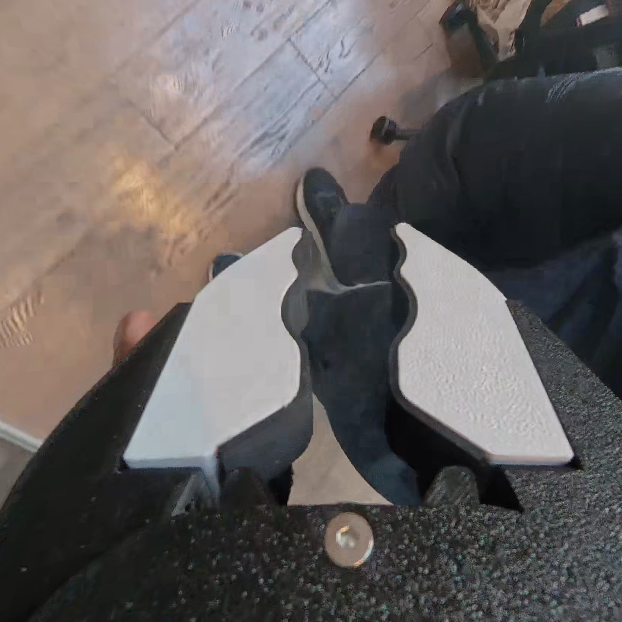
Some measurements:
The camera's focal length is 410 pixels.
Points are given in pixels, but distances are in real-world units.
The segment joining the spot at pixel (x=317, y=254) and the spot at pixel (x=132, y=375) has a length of 82.0 cm.
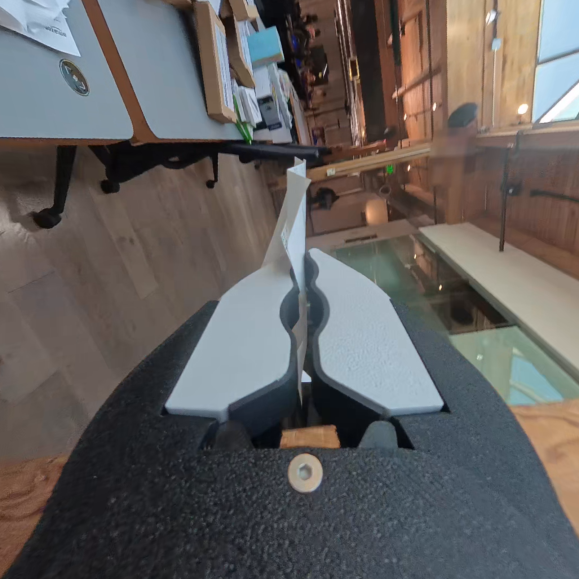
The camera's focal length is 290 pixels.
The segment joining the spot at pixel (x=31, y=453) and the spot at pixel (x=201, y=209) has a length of 169.4 cm.
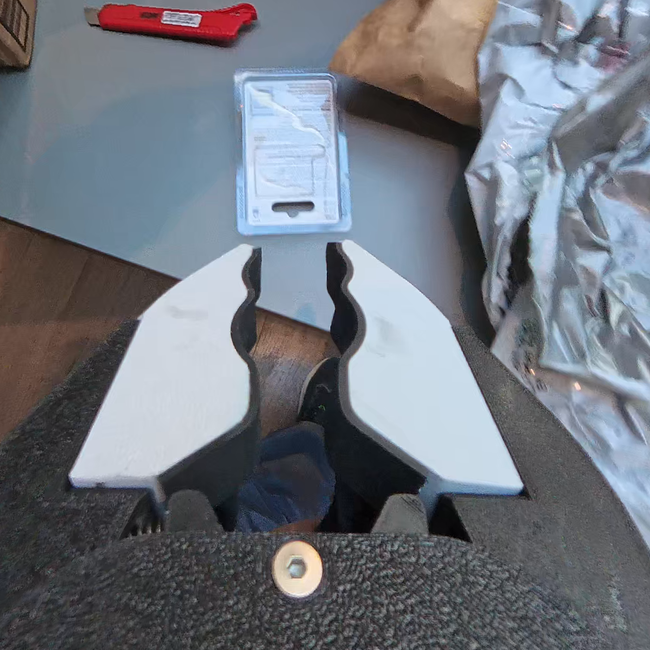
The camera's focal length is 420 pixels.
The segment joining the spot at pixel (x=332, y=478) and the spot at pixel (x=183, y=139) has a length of 64.7 cm.
